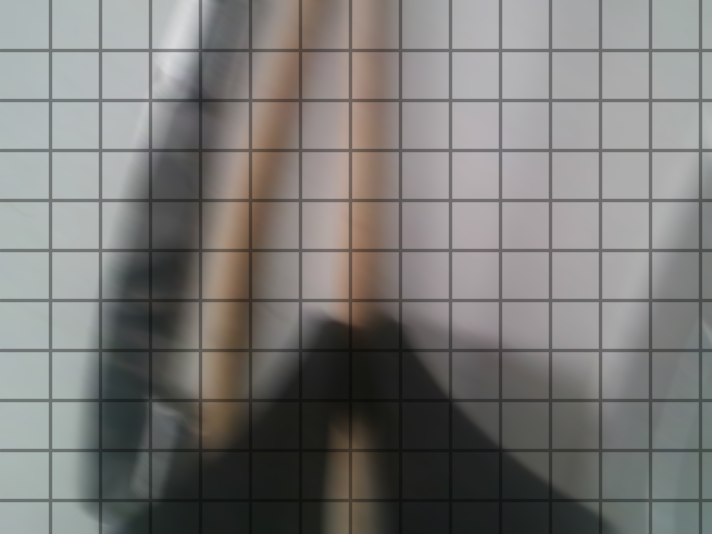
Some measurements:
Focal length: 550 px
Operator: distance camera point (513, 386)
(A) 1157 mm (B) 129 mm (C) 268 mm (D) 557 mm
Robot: B
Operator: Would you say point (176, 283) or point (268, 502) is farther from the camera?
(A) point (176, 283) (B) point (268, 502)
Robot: A
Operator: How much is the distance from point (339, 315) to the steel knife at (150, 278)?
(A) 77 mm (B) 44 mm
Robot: B
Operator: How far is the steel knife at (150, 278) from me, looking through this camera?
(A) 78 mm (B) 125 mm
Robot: B
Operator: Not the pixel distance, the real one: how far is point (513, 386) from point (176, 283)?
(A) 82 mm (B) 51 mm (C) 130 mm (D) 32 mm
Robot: A
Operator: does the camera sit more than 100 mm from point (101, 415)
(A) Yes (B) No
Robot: A
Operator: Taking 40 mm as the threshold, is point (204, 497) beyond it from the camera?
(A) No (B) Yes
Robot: B
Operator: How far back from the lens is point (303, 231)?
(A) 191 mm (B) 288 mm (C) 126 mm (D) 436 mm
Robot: C
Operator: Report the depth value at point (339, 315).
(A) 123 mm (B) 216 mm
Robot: A
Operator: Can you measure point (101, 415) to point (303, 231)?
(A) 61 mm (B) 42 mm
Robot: A
